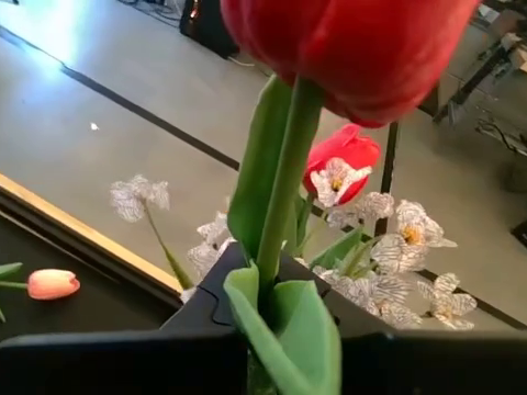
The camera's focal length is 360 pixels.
### Which is farther from the spot the photo was taken from, the stem located at (306, 97) or the tulip located at (53, 283)?
the tulip

### The tulip located at (53, 283): how wide? Report lengths in millimetres.
31 mm

### distance from the stem located at (306, 97) to the tulip located at (53, 283)? Report lengths in millimetres.
382 mm

